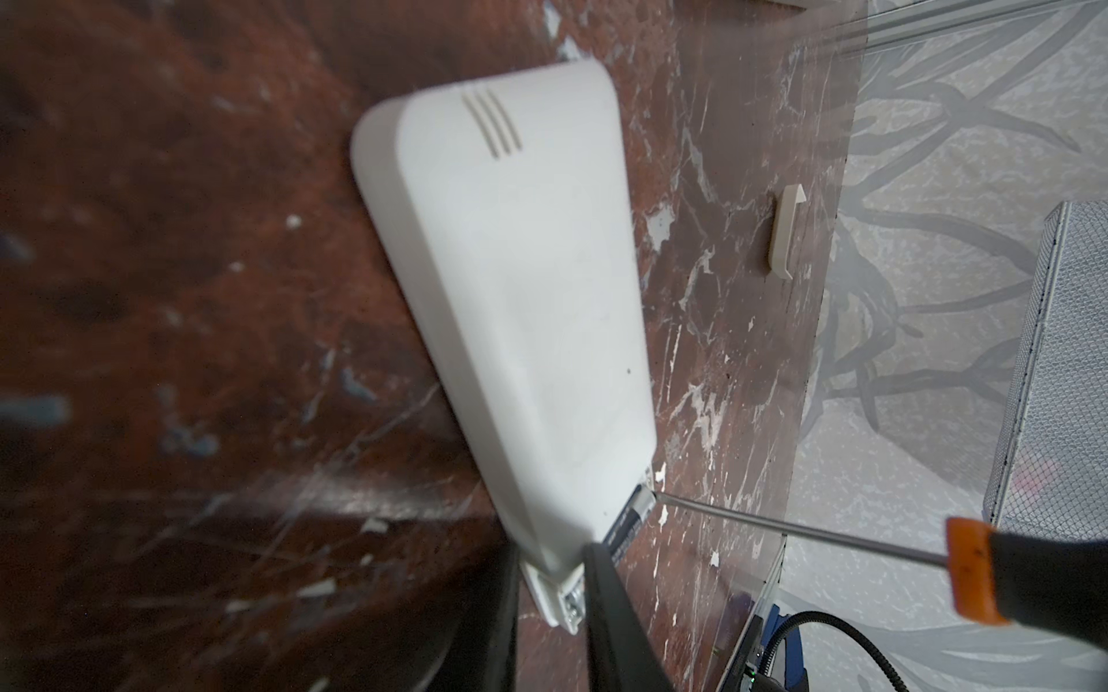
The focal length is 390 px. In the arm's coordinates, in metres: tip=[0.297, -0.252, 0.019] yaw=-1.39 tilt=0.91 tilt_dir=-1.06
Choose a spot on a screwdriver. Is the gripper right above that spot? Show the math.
Screwdriver: at (1013, 592)
Where the gripper would land: (548, 569)
Gap right in the image ≈ 0.040 m
Gap up in the image ≈ 0.011 m (measured in the arm's xy plane; from this camera angle, the point appears below the landing spot)
Image right, in the arm's axes = (cos(yaw), sin(yaw)) = (cos(-1.39), sin(-1.39)) = (0.180, -0.984)
Image up, in the arm's axes = (-sin(yaw), cos(yaw)) = (0.984, 0.180)
Move = gap right × image right + gap up × image up = 0.040 × (0.180, -0.984) + 0.011 × (0.984, 0.180) = (0.018, -0.037) m
New position = tip + move = (0.297, -0.252) + (0.018, -0.037) = (0.315, -0.289) m
Distance to move = √(0.018² + (-0.037)²) = 0.041 m
Lined up (within 0.02 m)? 0.041 ≥ 0.02, so no
